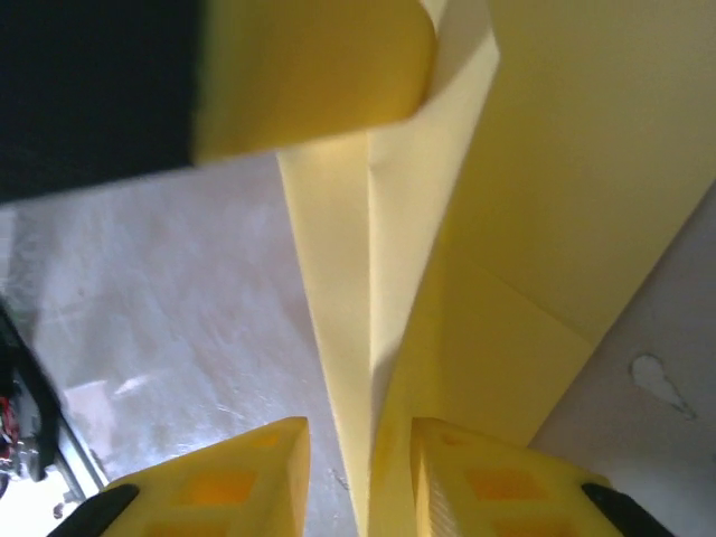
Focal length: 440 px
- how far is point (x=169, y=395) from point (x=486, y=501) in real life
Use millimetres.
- That's roughly 161 millimetres.
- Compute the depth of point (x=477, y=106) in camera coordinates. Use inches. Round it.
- Its depth is about 3 inches.
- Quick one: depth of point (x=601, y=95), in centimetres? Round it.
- About 8 centimetres from the camera.
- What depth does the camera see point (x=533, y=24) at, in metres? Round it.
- I'd say 0.08 metres.
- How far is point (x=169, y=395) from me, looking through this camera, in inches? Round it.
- I'd say 7 inches.
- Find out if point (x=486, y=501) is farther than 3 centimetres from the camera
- yes
